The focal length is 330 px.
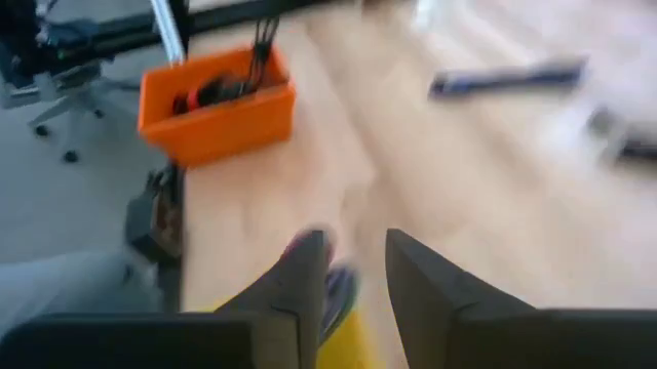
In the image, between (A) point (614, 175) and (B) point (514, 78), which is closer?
(A) point (614, 175)

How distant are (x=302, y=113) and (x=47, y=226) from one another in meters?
1.632

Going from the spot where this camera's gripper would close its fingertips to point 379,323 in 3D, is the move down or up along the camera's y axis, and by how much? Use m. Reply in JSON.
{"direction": "down", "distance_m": 0.082}

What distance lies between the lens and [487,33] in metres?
0.471

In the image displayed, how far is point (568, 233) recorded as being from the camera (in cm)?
27.0

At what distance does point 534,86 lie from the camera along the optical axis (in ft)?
1.267

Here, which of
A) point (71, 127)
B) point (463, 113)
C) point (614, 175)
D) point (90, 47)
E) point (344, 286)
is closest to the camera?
point (344, 286)

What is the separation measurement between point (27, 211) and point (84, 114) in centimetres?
67.3

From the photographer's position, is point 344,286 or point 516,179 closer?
point 344,286

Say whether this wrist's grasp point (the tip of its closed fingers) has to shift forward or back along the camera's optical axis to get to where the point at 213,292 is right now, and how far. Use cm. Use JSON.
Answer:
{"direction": "forward", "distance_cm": 16.7}

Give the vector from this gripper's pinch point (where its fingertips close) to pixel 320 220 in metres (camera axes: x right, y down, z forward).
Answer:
(-0.015, 0.013, 0.198)

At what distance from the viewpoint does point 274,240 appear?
0.301 meters

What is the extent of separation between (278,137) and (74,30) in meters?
0.476

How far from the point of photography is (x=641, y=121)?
13.18 inches

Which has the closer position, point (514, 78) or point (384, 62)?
point (514, 78)

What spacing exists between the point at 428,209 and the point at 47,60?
649 mm

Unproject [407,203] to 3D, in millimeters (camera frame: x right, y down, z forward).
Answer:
(76, 15, 308)

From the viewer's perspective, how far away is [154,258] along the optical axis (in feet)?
0.897

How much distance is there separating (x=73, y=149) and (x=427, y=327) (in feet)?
7.276

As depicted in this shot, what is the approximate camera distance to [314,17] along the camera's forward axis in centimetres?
56.3

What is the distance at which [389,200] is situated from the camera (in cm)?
31.2

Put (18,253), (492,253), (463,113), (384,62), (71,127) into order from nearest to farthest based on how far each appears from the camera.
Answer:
(492,253), (463,113), (384,62), (18,253), (71,127)

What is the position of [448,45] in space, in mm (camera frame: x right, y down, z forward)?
(172, -198, 462)

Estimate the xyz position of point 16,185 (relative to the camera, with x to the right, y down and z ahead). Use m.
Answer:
(-1.554, -0.011, 1.662)

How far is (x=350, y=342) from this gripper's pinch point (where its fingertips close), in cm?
9.0

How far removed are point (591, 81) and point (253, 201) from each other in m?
0.407

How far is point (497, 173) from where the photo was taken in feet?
1.036
